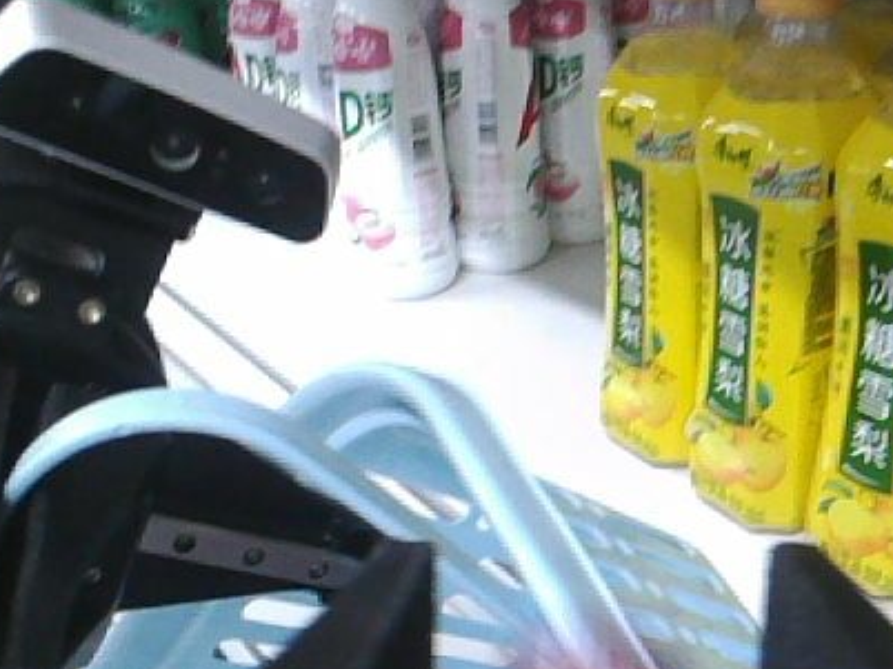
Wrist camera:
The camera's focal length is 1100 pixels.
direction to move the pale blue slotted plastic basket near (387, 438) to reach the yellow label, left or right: right
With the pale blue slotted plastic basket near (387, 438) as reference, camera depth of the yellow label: farther.
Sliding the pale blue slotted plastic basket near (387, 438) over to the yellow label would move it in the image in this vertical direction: up.
